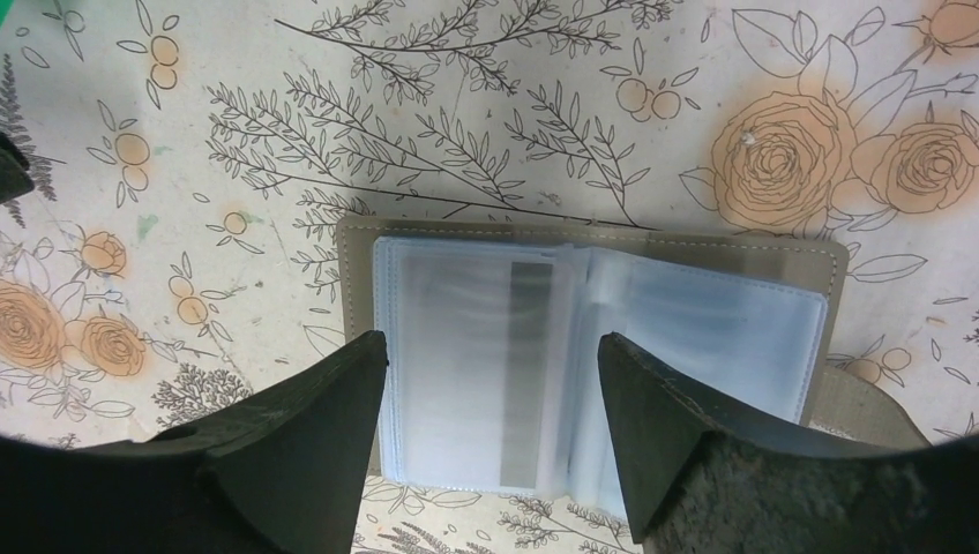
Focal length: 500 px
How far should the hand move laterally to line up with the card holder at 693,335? right by 62 mm
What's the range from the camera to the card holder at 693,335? 154 mm
